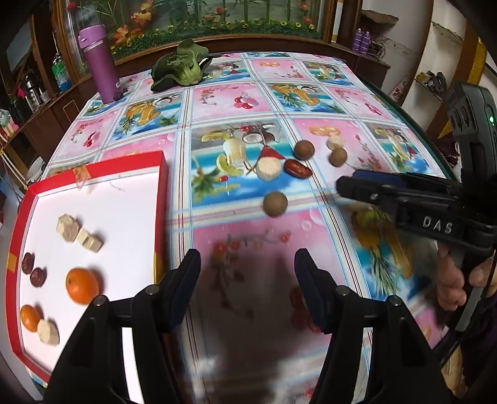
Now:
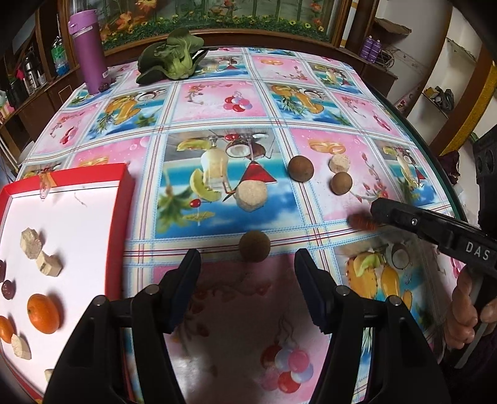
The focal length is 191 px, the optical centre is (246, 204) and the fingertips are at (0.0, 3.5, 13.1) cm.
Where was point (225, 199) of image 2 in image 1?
[247, 173]
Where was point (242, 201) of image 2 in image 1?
[262, 174]
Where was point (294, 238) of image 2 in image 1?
[305, 199]
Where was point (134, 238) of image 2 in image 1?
[173, 210]
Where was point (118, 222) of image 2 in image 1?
[160, 198]
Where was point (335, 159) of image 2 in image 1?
[332, 139]
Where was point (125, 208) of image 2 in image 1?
[164, 187]
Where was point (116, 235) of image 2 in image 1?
[160, 209]
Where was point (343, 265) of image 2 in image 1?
[348, 219]
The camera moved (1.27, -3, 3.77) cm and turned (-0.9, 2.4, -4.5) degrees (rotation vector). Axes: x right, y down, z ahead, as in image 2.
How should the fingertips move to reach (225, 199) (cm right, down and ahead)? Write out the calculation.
In image 1: (247, 173)
Lens distortion: small
With the camera's turn undone = (247, 173) rotated by (0.9, -2.4, 4.5) degrees = (242, 170)
Parallax in y = 170 − 199 = -29 px
Pixels from centre = 170 − 204 = -34 px
Depth = (focal length × move down − pixels from centre × move ahead) ÷ parallax = (191 × (-3) − (-34) × 3.77) ÷ (-29) = (-573 − (-128.18)) ÷ (-29) = -444.82 ÷ (-29) = 15.3 cm
Right of the camera = (x − centre x) × depth ÷ focal length = (225 − 246) × 15.3 ÷ 191 = -1.7 cm
Down from the camera = (y − centre y) × depth ÷ focal length = (199 − 204) × 15.3 ÷ 191 = -0.4 cm
From the fingertips = (right, down, depth) − fingertips = (-1.7, -0.4, 15.3) − (0.0, 3.5, 13.1) = (-1.7, -3.9, 2.2) cm
Between the fingers? no
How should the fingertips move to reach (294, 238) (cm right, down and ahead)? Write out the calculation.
In image 1: (305, 199)
Lens distortion: small
With the camera's turn undone = (305, 199) rotated by (0.9, -2.4, 4.5) degrees = (297, 200)
Parallax in y = 200 − 238 = -38 px
Pixels from centre = 200 − 204 = -4 px
Depth = (focal length × move down − pixels from centre × move ahead) ÷ parallax = (191 × (-3) − (-4) × 3.77) ÷ (-38) = (-573 − (-15.08)) ÷ (-38) = -557.92 ÷ (-38) = 14.7 cm
Right of the camera = (x − centre x) × depth ÷ focal length = (294 − 246) × 14.7 ÷ 191 = 3.7 cm
Down from the camera = (y − centre y) × depth ÷ focal length = (238 − 204) × 14.7 ÷ 191 = 2.6 cm
From the fingertips = (right, down, depth) − fingertips = (3.7, 2.6, 14.7) − (0.0, 3.5, 13.1) = (3.7, -0.9, 1.6) cm
Between the fingers? no
